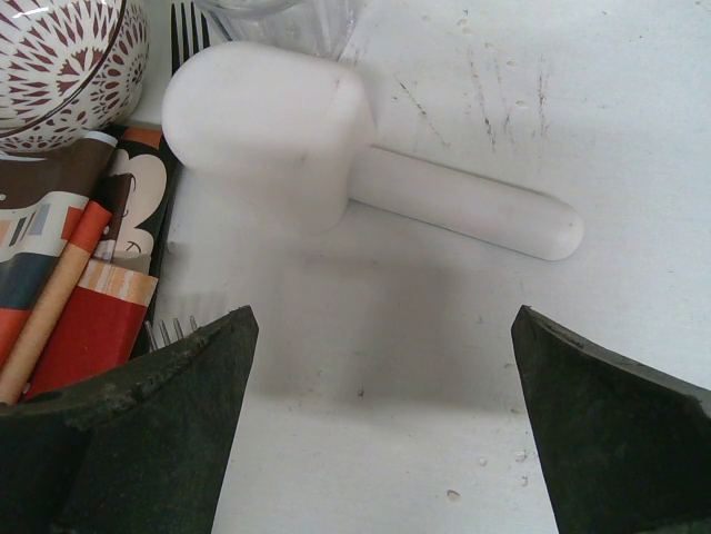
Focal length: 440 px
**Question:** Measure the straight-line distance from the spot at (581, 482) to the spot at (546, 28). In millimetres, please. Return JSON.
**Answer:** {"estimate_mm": 210}

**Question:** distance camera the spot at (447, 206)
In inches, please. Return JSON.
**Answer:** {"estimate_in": 7.2}

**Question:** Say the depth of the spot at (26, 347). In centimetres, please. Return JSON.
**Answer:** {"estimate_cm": 17.5}

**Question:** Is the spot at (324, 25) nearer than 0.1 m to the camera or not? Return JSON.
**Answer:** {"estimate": false}

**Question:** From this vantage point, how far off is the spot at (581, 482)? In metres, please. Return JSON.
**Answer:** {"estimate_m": 0.095}

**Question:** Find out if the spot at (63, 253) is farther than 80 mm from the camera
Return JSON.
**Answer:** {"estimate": true}

